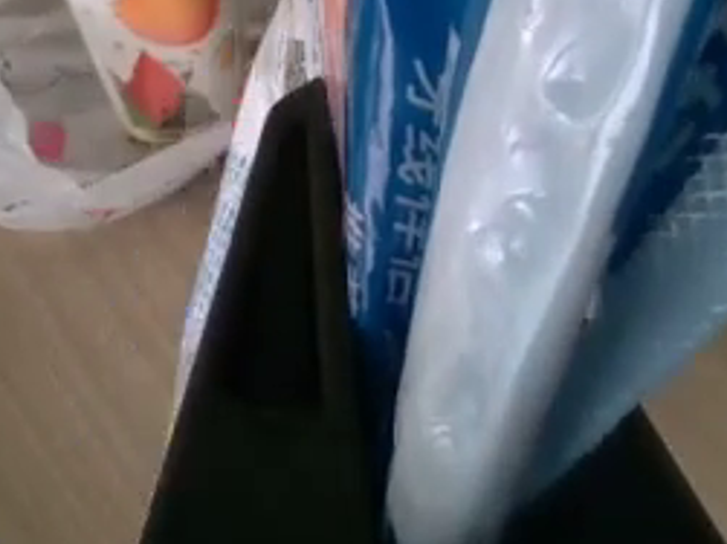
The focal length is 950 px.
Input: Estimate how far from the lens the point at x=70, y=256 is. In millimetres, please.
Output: 429
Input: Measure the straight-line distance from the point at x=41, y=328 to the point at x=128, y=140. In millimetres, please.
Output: 96
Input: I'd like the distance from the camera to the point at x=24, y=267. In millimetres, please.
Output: 426
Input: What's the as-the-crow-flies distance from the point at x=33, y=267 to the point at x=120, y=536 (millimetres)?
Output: 129
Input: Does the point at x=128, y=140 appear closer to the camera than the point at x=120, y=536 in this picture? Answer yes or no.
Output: No
